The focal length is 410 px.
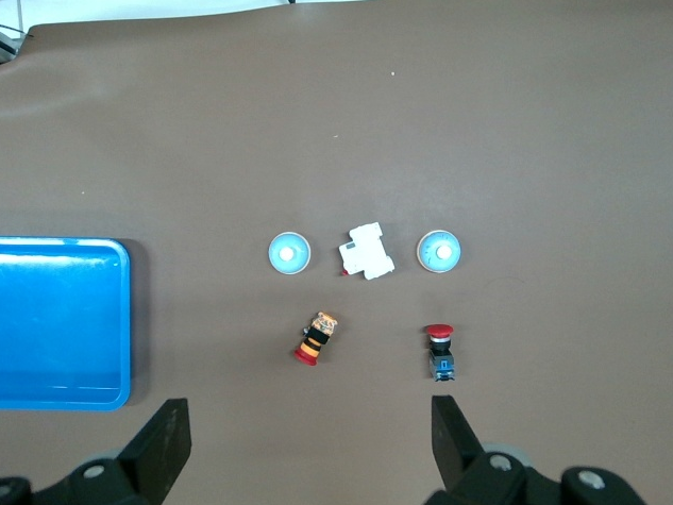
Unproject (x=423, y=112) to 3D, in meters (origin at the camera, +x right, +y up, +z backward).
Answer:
(0.131, 0.212, -0.620)

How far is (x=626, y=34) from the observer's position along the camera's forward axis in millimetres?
605

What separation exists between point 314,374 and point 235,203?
29.2cm

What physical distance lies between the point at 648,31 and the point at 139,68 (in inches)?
30.11

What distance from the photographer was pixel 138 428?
0.652 metres

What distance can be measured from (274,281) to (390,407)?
26.7 centimetres

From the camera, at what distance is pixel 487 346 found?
0.629 metres

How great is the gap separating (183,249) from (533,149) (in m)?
0.555

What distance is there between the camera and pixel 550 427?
2.067 ft

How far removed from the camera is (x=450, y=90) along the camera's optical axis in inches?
24.30

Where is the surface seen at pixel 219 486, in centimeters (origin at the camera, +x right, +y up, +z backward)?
(-18.7, -37.5, -65.2)

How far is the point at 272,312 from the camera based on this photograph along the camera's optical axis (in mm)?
638

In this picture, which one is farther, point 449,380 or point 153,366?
point 153,366

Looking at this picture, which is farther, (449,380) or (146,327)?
(146,327)

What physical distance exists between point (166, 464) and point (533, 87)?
67.4 cm

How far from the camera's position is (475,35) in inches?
24.12

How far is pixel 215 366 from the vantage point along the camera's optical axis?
25.36 inches

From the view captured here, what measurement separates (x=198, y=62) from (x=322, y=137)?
224mm

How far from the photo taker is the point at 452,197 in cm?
62.3

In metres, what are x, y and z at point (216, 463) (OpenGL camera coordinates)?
(-0.192, -0.336, -0.650)
